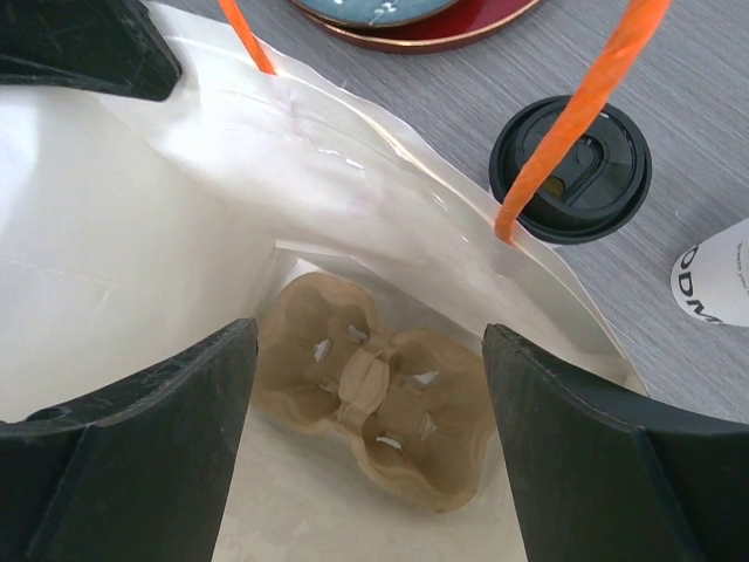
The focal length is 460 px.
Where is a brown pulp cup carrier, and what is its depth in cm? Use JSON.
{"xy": [406, 392], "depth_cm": 33.7}
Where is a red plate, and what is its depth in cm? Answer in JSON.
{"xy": [469, 20], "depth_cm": 37.6}
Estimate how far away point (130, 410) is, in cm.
7.8
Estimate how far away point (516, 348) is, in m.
0.118
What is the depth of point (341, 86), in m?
0.395
